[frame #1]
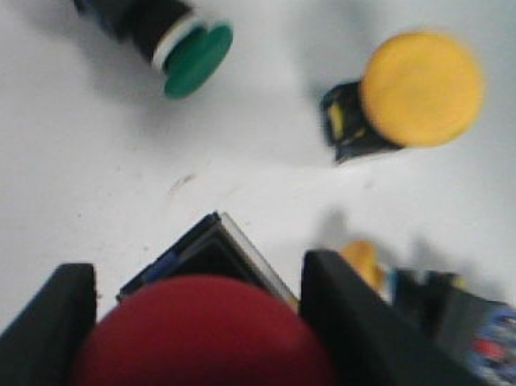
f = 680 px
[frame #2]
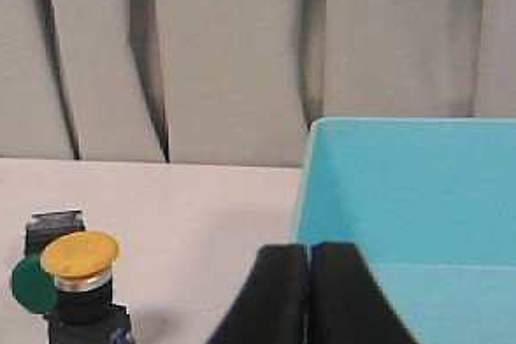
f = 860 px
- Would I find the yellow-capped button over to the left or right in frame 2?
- left
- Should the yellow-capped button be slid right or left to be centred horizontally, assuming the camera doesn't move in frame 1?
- left
